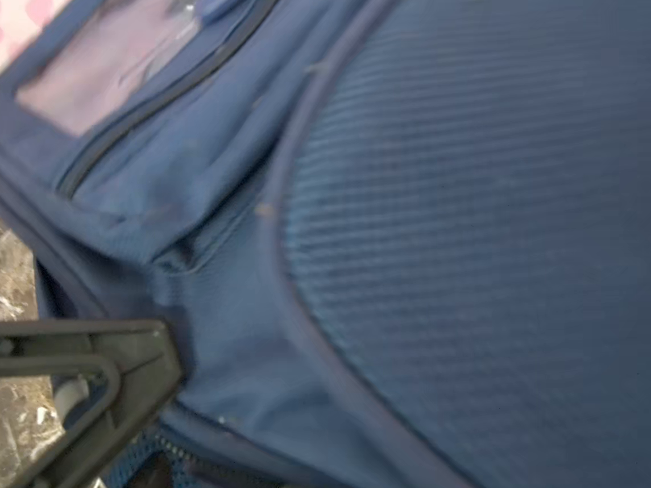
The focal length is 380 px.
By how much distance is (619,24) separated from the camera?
0.221 ft

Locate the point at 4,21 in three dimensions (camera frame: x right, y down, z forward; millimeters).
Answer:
(-362, -234, 385)

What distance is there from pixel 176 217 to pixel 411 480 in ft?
0.244

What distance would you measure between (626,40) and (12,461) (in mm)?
333

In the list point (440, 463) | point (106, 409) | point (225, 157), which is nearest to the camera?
point (440, 463)

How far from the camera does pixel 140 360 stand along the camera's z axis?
0.271 ft

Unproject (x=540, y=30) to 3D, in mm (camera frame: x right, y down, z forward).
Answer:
(36, -34, 68)

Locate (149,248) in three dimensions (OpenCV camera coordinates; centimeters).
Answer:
(-4.6, 0.1, 9.5)

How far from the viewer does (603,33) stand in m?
0.067

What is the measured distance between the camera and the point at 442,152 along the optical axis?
63mm

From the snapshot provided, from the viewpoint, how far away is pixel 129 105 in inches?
4.99

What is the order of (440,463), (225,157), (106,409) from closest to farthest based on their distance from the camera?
1. (440,463)
2. (106,409)
3. (225,157)

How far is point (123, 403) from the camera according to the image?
3.15 inches

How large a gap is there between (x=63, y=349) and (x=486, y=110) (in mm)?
93

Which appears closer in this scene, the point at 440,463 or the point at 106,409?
the point at 440,463

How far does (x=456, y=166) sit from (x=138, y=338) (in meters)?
0.074

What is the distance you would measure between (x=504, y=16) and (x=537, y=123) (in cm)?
2.0

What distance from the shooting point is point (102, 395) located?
7.9cm

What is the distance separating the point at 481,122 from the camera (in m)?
0.064

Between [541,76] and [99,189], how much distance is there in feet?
0.370

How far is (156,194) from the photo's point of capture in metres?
0.101

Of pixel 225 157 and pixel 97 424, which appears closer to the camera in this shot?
pixel 97 424

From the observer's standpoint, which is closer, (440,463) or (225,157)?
(440,463)
